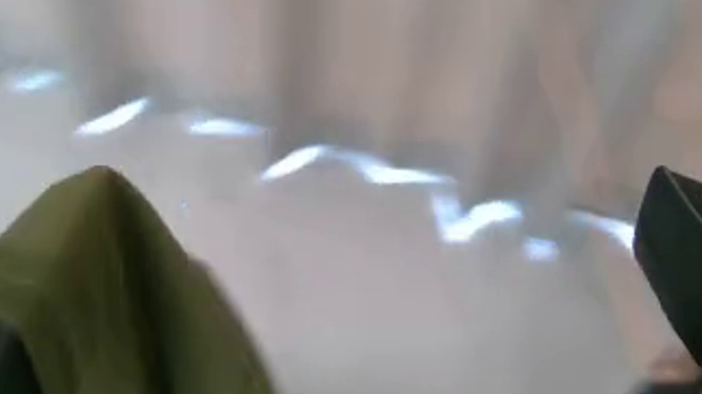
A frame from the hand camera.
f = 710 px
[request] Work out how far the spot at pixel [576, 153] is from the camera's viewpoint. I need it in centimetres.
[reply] Depth: 125.8 centimetres.
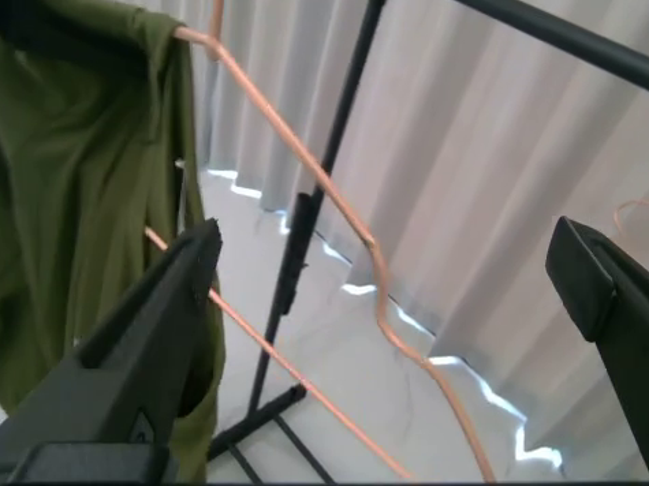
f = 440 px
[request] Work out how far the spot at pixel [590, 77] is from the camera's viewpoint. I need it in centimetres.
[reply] Depth: 97.4 centimetres.
